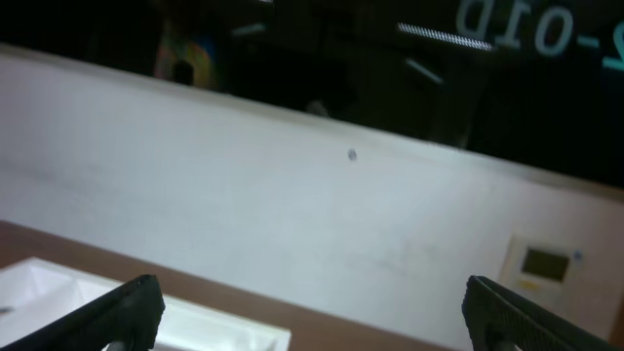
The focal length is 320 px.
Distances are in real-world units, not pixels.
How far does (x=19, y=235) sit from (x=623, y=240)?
120.2 centimetres

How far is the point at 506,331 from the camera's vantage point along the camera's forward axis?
0.07 metres

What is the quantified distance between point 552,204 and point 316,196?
45.4 cm

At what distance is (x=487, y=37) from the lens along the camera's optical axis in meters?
0.59

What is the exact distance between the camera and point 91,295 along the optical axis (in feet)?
1.57

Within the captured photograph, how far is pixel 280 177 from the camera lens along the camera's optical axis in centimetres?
64.6

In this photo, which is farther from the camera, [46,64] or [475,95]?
[46,64]

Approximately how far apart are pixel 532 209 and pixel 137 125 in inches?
32.05

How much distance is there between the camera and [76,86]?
67.2 cm

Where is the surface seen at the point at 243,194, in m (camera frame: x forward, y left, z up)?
(0.655, 0.136, -0.042)

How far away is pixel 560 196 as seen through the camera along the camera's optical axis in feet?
1.97

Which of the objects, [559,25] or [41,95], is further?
[41,95]

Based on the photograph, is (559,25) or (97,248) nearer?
(559,25)

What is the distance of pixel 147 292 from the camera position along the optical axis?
8.7 centimetres

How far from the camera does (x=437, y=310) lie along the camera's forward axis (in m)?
0.64

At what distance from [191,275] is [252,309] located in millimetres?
162

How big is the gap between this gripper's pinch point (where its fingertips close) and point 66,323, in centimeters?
5.8

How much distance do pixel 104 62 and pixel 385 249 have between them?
2.305 ft

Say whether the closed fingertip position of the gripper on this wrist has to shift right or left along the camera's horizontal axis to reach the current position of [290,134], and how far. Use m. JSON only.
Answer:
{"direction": "left", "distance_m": 0.038}

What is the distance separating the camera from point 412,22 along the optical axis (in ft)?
1.98

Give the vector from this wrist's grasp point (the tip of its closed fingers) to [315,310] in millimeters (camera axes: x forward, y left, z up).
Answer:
(561, -13, -248)

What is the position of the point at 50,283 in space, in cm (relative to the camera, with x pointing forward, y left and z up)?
(48.3, 39.9, -16.8)

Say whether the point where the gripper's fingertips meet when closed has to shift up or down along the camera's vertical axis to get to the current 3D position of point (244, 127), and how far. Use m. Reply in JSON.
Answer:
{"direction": "up", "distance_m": 0.131}

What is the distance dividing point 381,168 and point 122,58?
1.919ft

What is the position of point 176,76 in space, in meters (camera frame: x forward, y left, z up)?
(0.651, 0.273, 0.202)
